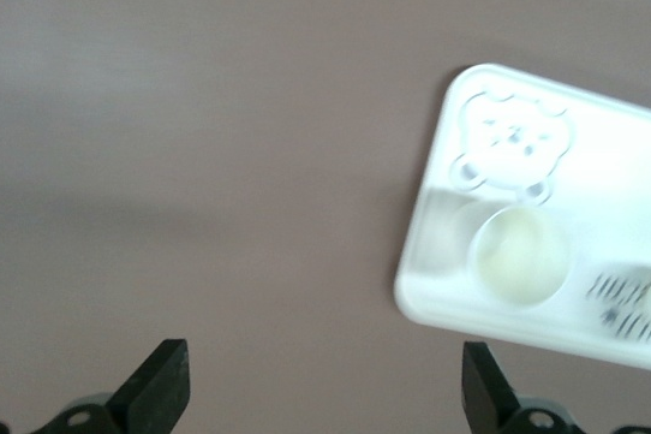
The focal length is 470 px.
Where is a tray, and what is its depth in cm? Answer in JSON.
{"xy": [639, 156], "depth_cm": 41.0}
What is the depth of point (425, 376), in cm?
41.4
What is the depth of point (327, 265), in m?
0.393
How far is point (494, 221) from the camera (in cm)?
39.6
